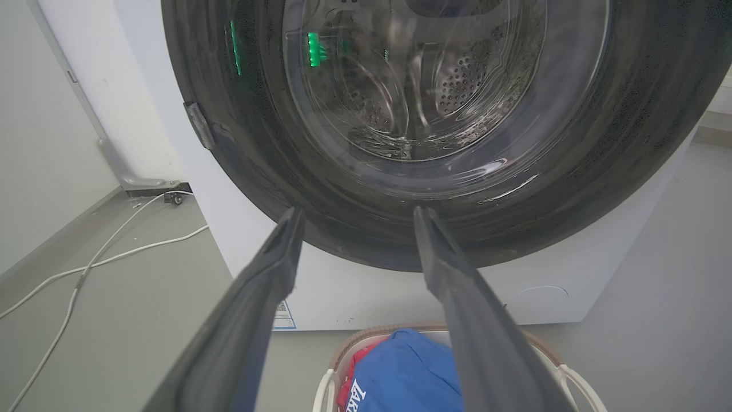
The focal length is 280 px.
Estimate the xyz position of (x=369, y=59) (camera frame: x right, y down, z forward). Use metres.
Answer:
(0.007, -0.153, 0.306)

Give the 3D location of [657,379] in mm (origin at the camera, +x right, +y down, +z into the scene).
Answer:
(497, 307, 433)

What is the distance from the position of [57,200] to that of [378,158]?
1.037m

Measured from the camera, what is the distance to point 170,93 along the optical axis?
28.4cm

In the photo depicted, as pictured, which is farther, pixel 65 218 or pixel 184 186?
pixel 184 186

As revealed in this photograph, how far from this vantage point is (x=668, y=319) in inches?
20.33

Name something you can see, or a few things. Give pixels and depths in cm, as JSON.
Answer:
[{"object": "washing machine door", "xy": [571, 189], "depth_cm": 30.1}]

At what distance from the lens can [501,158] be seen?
0.344 metres

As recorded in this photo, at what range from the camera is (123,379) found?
509 mm

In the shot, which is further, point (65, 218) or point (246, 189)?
point (65, 218)

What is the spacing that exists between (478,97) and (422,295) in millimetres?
313

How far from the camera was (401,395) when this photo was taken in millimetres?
336

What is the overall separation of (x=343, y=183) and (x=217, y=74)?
16.9 centimetres

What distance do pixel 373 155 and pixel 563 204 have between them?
8.93 inches

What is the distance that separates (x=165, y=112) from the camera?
0.978 ft

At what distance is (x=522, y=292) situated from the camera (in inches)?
17.89

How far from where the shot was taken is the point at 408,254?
0.359 meters

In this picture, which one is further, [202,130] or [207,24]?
[202,130]
